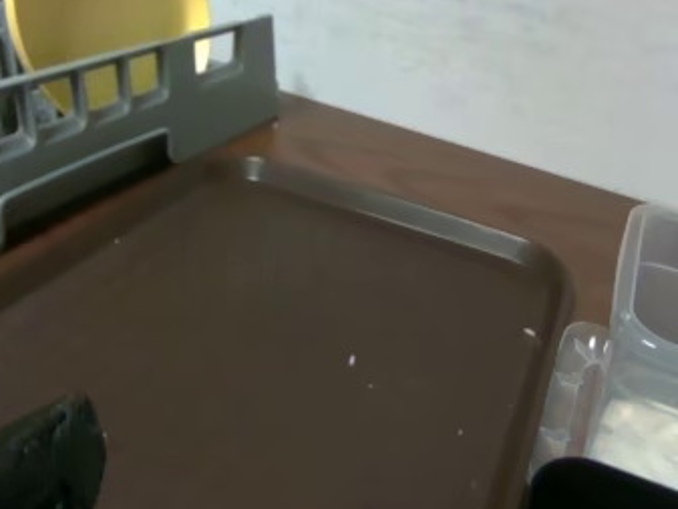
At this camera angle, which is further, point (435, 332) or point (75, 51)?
point (75, 51)

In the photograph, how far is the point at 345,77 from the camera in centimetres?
67.7

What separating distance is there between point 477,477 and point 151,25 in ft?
1.398

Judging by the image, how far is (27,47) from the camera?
43.7 cm

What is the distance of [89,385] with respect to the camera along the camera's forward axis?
0.338 m

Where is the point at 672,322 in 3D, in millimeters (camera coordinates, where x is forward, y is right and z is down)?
(349, 188, 39)

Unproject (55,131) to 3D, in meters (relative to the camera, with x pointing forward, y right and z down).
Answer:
(0.440, -0.181, -0.080)

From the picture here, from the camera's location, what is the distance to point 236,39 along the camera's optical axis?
568mm

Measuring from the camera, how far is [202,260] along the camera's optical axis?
0.434m

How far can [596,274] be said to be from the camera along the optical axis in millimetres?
465

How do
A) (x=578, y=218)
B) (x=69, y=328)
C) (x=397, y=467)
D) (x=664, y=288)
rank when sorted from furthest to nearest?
(x=578, y=218) > (x=69, y=328) > (x=664, y=288) > (x=397, y=467)

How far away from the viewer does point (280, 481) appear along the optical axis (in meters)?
0.299

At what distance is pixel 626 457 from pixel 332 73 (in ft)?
1.645

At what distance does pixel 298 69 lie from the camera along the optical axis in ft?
2.299

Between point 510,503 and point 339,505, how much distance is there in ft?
0.250

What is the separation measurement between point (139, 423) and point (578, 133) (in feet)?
1.475

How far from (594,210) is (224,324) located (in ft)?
1.127

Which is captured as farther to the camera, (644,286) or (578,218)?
(578,218)

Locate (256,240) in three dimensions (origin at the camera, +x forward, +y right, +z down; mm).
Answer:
(458, -55, -10)

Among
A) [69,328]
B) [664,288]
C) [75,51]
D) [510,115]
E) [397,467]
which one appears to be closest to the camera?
[397,467]

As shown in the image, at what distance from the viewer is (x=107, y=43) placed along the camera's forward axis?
1.653 ft

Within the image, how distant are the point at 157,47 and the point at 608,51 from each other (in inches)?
14.54

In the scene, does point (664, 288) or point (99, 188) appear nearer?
point (664, 288)
